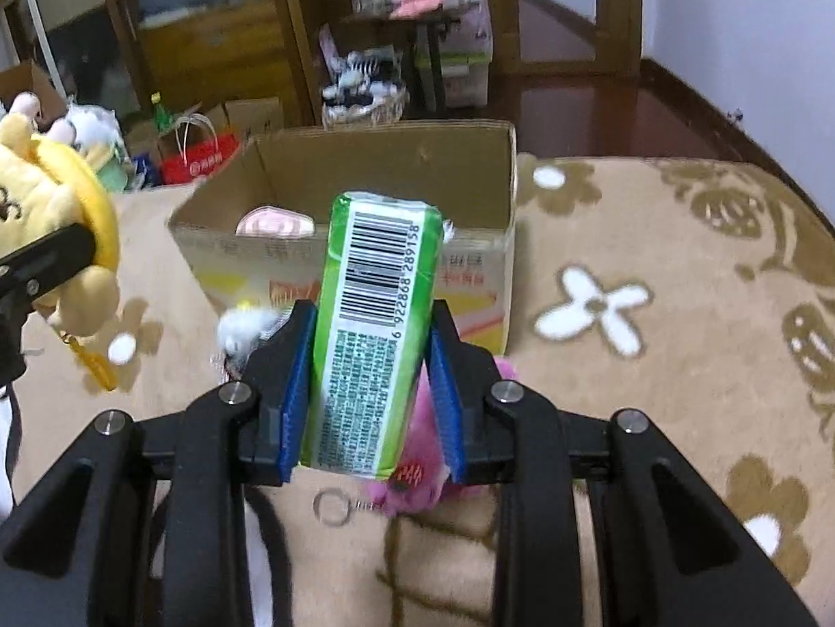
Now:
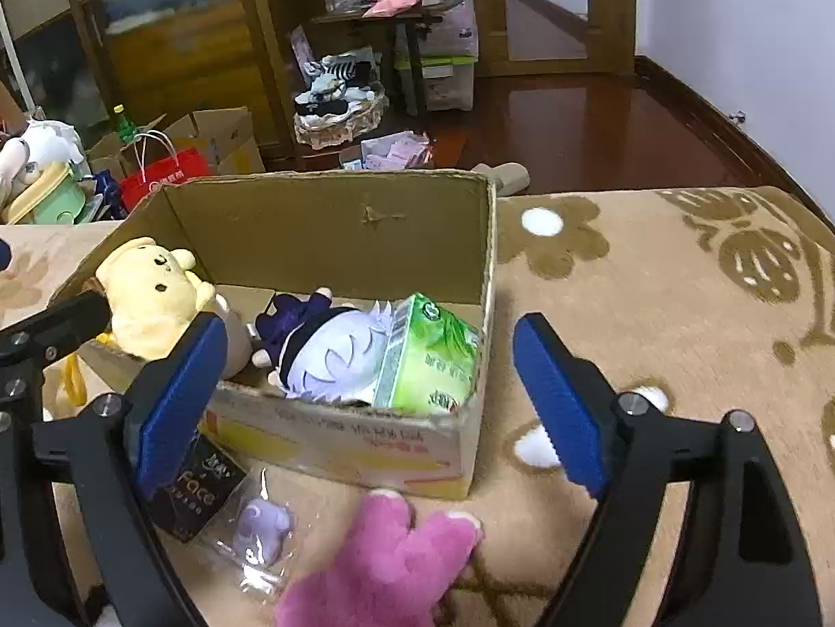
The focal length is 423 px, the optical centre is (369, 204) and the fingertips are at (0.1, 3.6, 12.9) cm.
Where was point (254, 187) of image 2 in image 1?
[334, 137]
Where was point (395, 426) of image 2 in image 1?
[464, 252]
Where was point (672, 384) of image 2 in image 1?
[650, 284]
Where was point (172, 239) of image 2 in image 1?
[260, 184]
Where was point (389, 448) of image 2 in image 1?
[457, 282]
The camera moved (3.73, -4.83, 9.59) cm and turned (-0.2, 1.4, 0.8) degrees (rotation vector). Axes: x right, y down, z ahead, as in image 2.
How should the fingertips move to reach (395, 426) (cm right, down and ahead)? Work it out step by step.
Same point in image 1: (464, 252)
Lens distortion: too large to triangulate
Depth by eye ≈ 12.5 cm
Right of the camera ≈ 0.9 cm
Down from the camera ≈ 7.2 cm
Offset = (right, down, depth) - fingertips = (0.9, 7.2, 12.5) - (0.1, 3.6, 12.9) = (0.8, 3.6, -0.4) cm
Between the fingers? no
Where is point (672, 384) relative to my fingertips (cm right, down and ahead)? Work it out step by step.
Same point in image 1: (650, 284)
Lens distortion: too large to triangulate
Depth by eye ≈ 19.0 cm
Right of the camera ≈ 18.4 cm
Down from the camera ≈ 10.9 cm
Offset = (right, down, depth) - fingertips = (18.4, 10.9, 19.0) - (0.1, 3.6, 12.9) = (18.3, 7.3, 6.1) cm
Between the fingers? no
